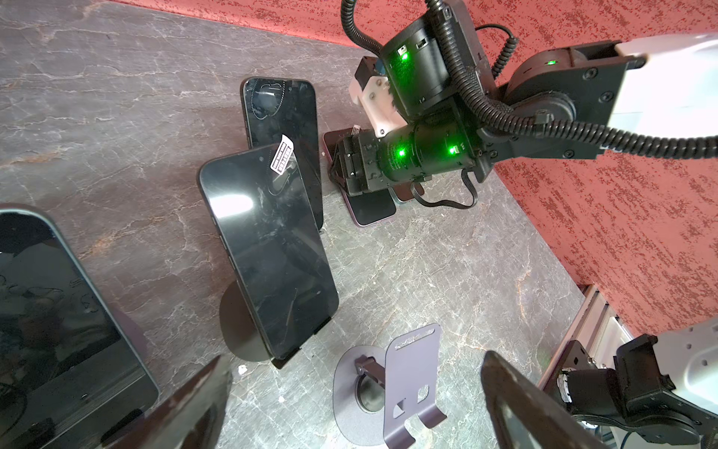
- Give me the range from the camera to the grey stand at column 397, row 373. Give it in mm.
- Approximately 193 millimetres.
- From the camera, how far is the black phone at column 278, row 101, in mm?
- 224 millimetres from the camera.
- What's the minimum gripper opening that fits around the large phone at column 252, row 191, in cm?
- Maybe 7.0 centimetres.
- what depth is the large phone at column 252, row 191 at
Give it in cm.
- Looks like 17.5 centimetres.
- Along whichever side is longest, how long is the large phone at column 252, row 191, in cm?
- Around 14.3 centimetres long.
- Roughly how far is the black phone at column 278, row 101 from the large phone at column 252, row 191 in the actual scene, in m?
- My estimate is 0.093 metres.
